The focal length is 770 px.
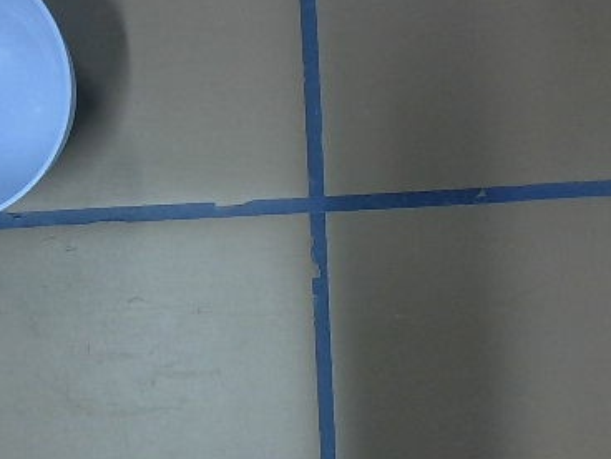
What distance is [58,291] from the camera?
0.492 m

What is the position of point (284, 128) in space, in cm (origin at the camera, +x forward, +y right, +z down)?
(48.3, -1.3, -6.3)

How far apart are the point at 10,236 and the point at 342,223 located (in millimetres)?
213

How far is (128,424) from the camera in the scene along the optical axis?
1.645 feet

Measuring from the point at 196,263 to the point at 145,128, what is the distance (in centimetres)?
9.1

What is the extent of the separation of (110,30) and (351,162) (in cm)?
17.1

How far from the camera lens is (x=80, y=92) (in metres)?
0.479

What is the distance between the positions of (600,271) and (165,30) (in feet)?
1.021

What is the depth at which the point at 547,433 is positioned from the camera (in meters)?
0.504

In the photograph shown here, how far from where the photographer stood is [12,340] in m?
0.495

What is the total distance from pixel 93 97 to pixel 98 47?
31 millimetres

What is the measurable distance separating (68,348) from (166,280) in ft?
0.260

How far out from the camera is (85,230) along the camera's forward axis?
488 mm

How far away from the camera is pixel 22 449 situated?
0.503m

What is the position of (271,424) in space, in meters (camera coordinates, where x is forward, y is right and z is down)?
(0.502, -0.022, 0.128)

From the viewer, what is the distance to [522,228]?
0.490 m

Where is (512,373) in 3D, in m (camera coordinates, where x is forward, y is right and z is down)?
(0.500, 0.132, 0.092)

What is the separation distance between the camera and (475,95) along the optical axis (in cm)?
48.1
